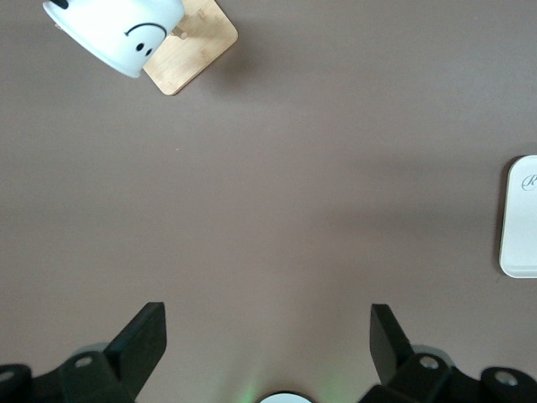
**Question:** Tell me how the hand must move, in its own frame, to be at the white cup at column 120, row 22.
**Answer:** Left by 13.0 centimetres, up by 18.9 centimetres, forward by 13.7 centimetres.

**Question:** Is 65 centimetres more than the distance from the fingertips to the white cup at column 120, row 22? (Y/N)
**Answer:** Y.

